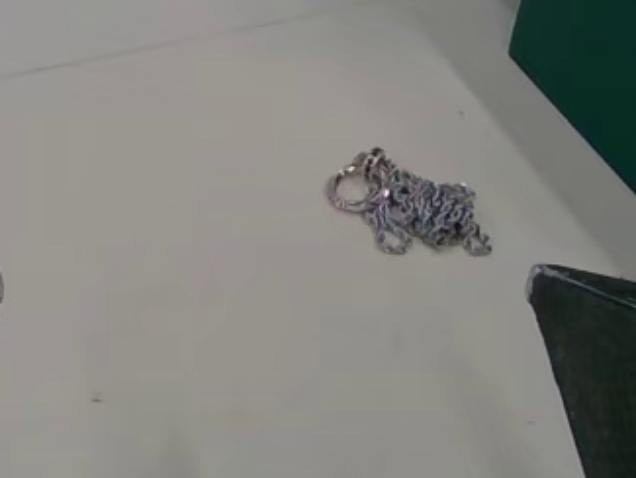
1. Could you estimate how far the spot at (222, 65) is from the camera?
31 cm
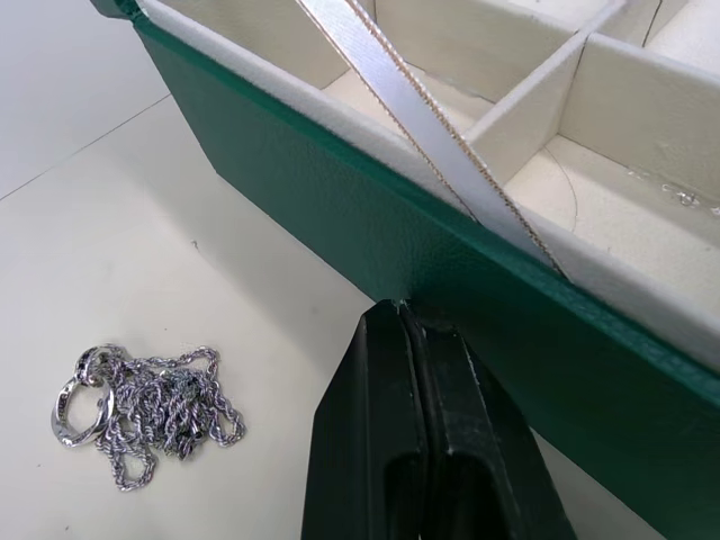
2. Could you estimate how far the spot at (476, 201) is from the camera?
7 cm
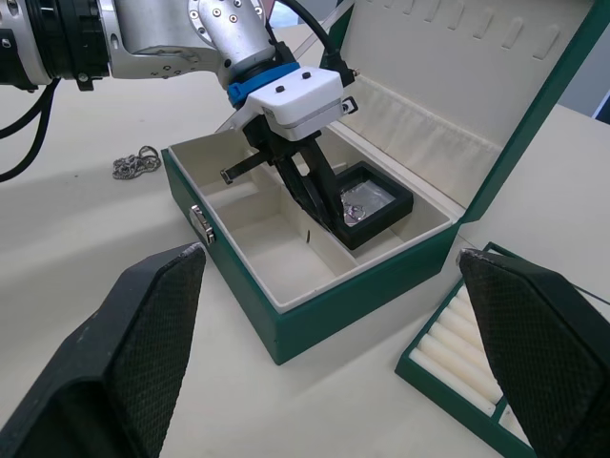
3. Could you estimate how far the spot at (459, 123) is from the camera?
31 cm
